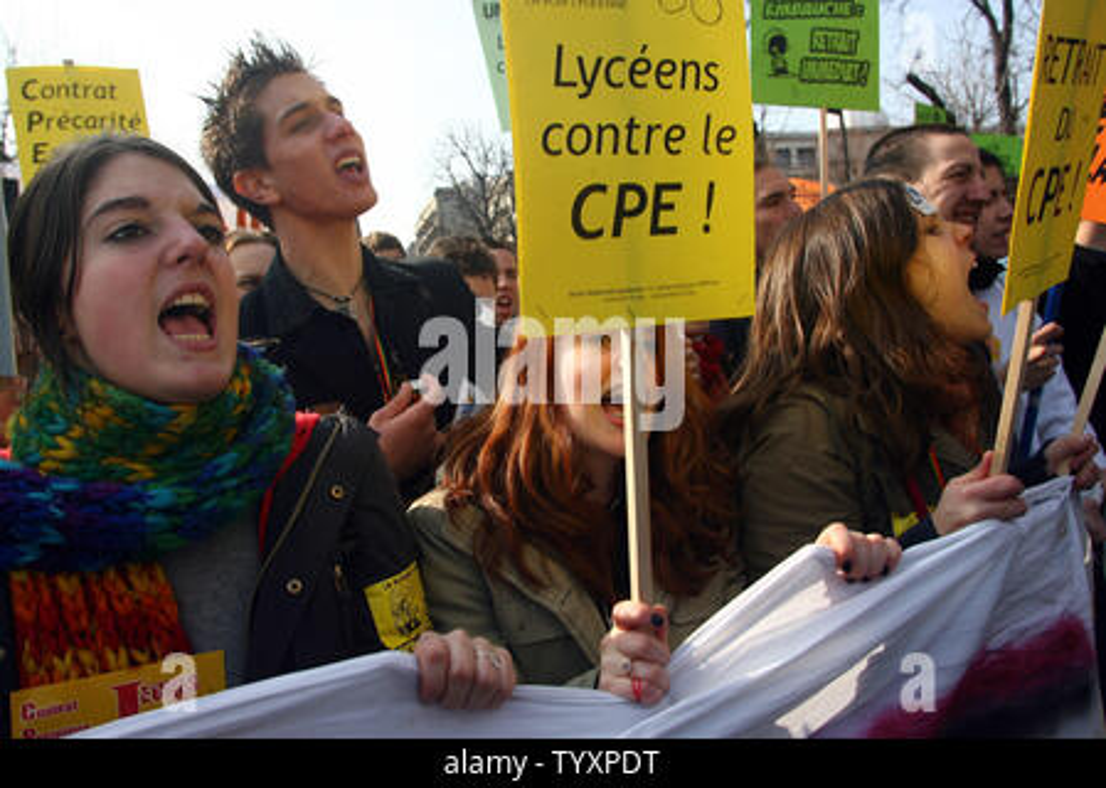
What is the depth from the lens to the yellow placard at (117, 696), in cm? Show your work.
Opposite edges: (10, 721), (224, 670)
Physical size across the line of sight ≈ 33.8 cm
Size in the image = √((224 − 10)² + (721 − 670)²) = 220 px
Focal length ≈ 980 px
Distance from the camera = focal length × physical size / size in the image = 980 × 33.8 / 220 = 150.6 cm
